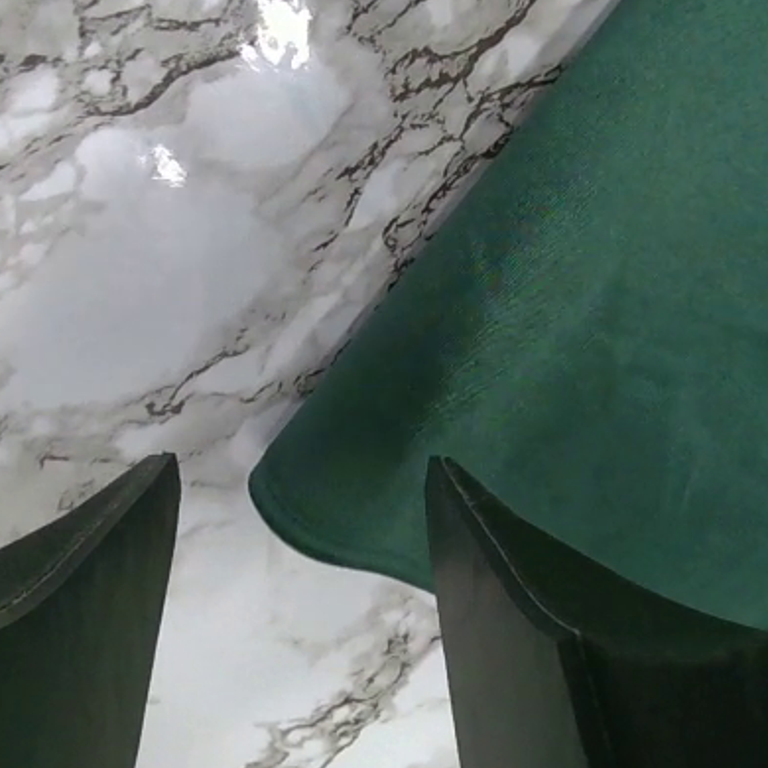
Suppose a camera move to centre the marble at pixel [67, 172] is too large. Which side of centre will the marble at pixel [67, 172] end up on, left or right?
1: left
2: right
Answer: 2: right
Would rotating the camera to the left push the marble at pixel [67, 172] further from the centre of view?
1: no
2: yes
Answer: 1: no
